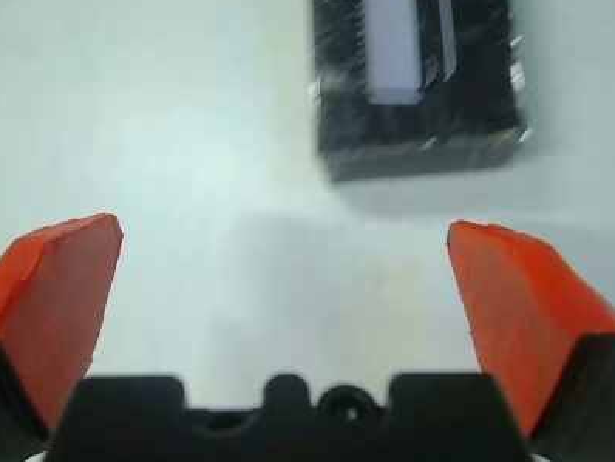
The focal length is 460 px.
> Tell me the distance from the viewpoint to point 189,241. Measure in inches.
I'd estimate 6.5 inches.
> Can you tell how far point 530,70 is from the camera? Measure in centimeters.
Depth: 15.4 centimeters.
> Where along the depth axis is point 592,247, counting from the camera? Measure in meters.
Roughly 0.136 meters from the viewpoint.
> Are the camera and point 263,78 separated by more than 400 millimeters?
no
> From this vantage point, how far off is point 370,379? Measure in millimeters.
Its depth is about 139 millimeters.
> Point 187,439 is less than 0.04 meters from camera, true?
no
